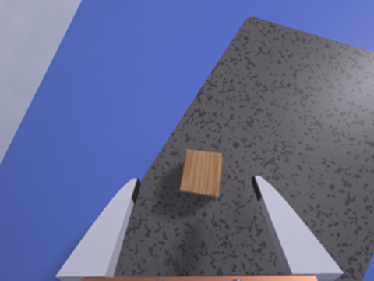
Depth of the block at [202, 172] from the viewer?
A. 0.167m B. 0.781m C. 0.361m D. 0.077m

A. 0.167m

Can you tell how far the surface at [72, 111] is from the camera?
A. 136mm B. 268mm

B. 268mm

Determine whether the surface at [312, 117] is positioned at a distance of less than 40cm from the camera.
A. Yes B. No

A. Yes

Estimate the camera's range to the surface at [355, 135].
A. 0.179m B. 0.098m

A. 0.179m

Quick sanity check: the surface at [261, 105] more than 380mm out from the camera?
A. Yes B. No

B. No

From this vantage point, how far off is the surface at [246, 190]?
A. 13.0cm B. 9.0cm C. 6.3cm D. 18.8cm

D. 18.8cm

